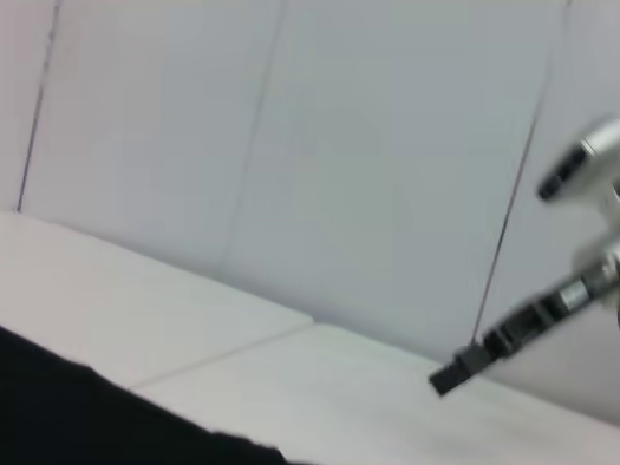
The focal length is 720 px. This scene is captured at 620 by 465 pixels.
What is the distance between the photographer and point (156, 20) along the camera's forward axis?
3.267ft

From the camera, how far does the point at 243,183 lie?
3.195 feet

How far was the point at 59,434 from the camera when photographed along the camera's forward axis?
1.662 ft

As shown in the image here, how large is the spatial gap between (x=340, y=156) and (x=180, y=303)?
27.3 centimetres

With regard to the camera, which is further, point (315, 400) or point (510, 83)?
point (510, 83)

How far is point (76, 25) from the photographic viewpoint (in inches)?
41.08

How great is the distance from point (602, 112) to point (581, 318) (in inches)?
9.17

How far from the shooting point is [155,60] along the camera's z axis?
1.00 metres

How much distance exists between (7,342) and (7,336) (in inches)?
0.50

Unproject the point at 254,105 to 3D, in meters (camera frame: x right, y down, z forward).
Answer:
(-0.074, -0.170, 0.956)

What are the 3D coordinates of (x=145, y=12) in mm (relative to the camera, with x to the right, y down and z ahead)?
(-228, -307, 1001)

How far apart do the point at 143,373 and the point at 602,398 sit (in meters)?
0.52

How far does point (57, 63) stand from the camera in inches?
41.79

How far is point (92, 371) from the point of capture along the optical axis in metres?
0.62

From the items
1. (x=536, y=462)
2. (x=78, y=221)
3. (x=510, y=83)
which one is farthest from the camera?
(x=78, y=221)

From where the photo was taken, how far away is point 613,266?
0.56 metres

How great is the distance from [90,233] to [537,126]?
25.58 inches

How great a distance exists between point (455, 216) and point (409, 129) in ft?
0.40

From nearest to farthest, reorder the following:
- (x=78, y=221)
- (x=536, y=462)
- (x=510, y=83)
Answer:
(x=536, y=462) → (x=510, y=83) → (x=78, y=221)

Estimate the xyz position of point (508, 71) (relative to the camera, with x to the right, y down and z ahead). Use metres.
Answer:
(0.229, -0.187, 0.834)

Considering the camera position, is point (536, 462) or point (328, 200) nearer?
point (536, 462)

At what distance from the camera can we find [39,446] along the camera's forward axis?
1.591ft
